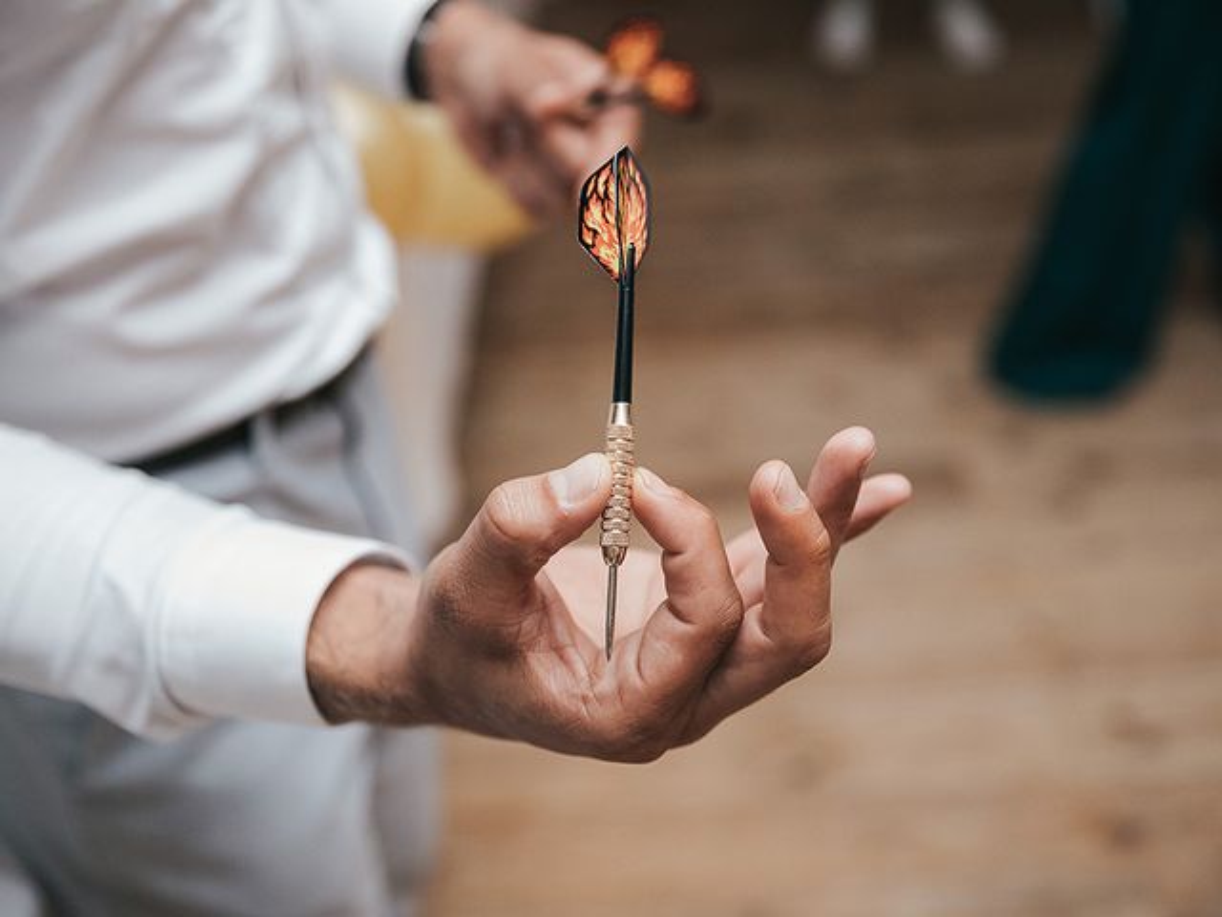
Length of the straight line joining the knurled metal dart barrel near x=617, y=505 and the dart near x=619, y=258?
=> 74 mm
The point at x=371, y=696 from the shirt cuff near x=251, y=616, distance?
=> 48 mm
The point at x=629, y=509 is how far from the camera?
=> 610 mm
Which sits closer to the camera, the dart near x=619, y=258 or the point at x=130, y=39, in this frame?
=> the dart near x=619, y=258
